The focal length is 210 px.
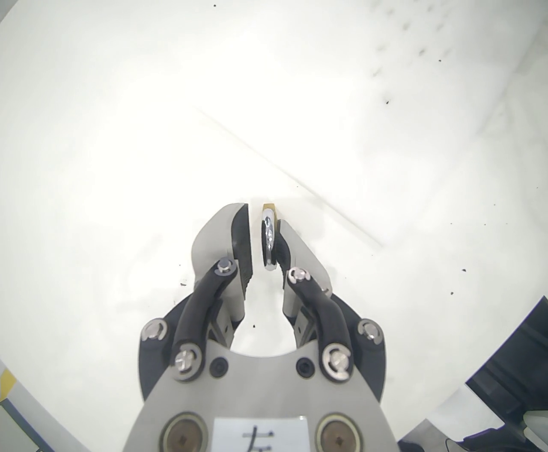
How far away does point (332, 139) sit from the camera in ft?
0.542

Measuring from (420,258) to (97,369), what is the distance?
1.062ft

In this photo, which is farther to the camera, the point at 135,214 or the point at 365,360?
the point at 135,214

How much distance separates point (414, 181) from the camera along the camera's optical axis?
0.166m

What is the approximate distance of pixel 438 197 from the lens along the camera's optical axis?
16.6cm

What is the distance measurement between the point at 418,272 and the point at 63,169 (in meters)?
0.330

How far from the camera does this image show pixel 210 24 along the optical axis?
0.160 metres

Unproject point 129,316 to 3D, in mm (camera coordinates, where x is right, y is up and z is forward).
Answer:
(-127, -83, 184)

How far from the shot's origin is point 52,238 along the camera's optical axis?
18.0cm

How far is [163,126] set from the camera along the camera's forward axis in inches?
6.64

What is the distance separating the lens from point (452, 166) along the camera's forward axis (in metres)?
0.164

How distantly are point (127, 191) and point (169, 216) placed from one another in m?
0.044

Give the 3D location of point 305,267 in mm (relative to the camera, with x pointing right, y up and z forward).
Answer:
(17, -18, 91)

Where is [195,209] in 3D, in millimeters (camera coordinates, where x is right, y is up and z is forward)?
(-60, 15, 174)

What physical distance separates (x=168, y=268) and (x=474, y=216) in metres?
0.271

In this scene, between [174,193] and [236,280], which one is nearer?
[236,280]

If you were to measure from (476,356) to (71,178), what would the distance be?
1.362ft

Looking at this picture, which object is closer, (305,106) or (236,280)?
(236,280)

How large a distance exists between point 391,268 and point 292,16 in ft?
0.745

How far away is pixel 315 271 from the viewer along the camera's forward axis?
0.292 ft

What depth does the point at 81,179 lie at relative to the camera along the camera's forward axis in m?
0.174
